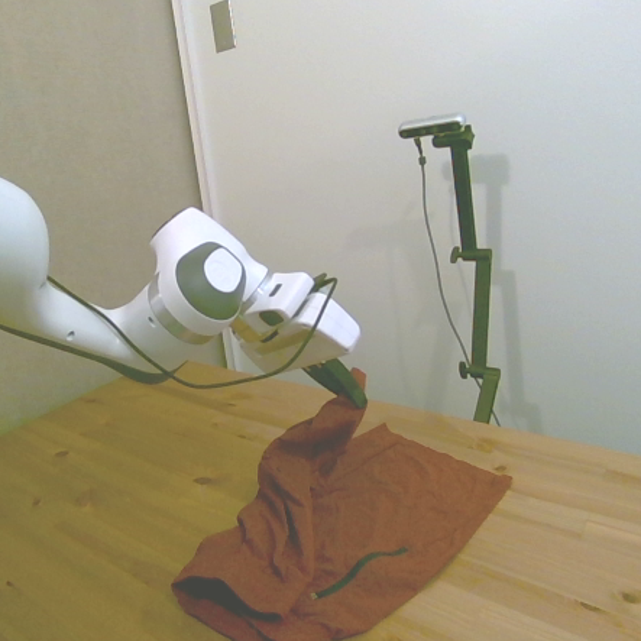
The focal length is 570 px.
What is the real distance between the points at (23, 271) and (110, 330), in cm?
17.3
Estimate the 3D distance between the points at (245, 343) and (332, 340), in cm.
16.2
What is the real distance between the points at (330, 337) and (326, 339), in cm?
1.4
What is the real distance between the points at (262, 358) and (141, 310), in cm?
22.4
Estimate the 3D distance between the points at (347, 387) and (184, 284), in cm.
27.7
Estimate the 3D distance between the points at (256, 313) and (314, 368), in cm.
12.7
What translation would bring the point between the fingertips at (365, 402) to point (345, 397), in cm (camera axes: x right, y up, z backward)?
-2.8, 0.9, 0.5
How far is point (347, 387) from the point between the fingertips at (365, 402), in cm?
4.4
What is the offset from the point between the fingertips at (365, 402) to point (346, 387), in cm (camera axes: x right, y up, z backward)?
-2.9, 2.5, 2.5
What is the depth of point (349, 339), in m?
0.651
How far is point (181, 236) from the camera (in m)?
0.649
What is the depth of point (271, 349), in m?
0.761
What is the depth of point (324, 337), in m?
0.662
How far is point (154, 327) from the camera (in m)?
0.613
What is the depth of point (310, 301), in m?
0.659
